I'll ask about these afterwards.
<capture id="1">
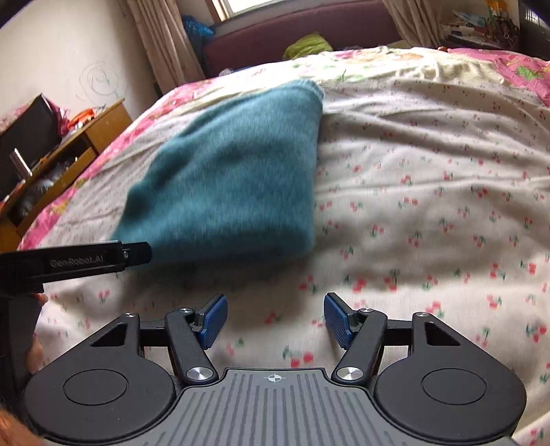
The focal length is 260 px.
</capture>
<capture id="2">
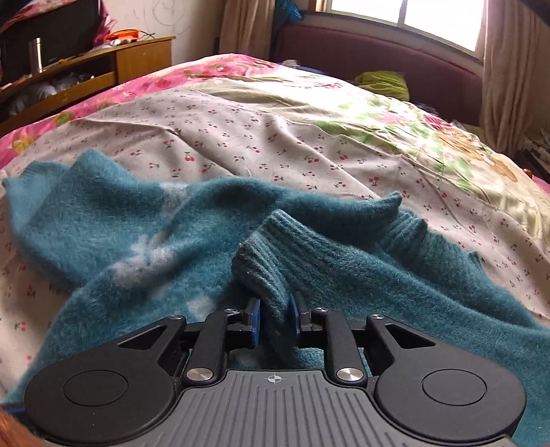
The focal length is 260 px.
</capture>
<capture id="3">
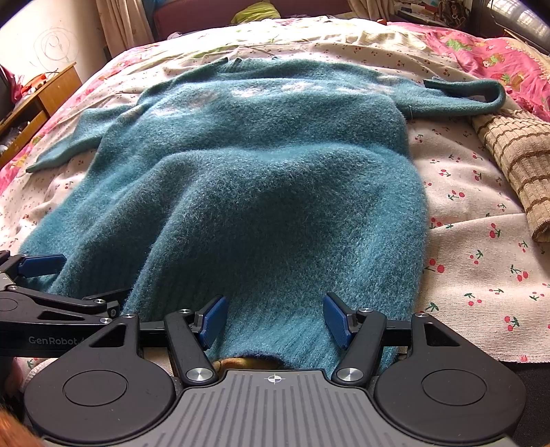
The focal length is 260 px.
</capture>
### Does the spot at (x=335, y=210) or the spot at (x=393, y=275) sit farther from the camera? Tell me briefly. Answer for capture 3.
Farther: the spot at (x=335, y=210)

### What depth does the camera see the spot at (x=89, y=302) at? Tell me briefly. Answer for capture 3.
The spot at (x=89, y=302) sits about 11.4 cm away.

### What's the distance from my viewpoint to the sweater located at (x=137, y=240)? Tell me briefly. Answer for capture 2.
Somewhere near 18.1 cm.

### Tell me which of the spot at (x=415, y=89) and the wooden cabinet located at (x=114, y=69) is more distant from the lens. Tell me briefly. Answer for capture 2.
The spot at (x=415, y=89) is further away.

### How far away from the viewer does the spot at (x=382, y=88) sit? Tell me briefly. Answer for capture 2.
Its depth is about 127.7 cm.

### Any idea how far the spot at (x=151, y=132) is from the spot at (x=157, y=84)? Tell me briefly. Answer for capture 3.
~18.9 cm

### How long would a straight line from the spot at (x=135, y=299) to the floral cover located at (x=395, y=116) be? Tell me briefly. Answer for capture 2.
It's about 68.2 cm.

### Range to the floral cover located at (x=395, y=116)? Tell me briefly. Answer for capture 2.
Roughly 56.4 cm.

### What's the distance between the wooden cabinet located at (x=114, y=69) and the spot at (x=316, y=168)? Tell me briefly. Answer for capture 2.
119.3 cm

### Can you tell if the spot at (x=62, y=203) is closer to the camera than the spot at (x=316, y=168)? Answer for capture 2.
yes

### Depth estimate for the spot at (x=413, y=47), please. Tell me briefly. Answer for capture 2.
About 125.6 cm.

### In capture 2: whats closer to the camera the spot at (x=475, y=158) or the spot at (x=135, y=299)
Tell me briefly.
The spot at (x=135, y=299) is closer.

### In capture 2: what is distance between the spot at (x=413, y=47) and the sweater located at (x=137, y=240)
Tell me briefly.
Looks like 205.9 cm.

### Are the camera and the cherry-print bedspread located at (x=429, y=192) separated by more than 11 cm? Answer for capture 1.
yes

